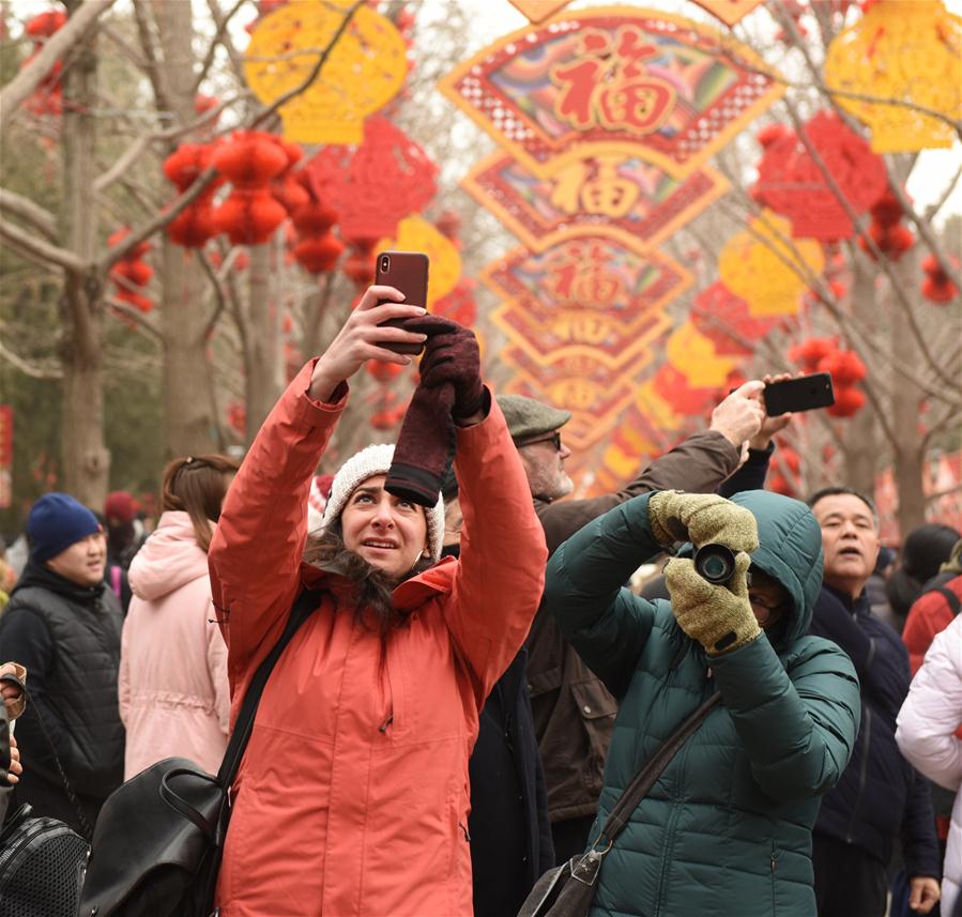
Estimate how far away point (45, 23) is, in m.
10.33
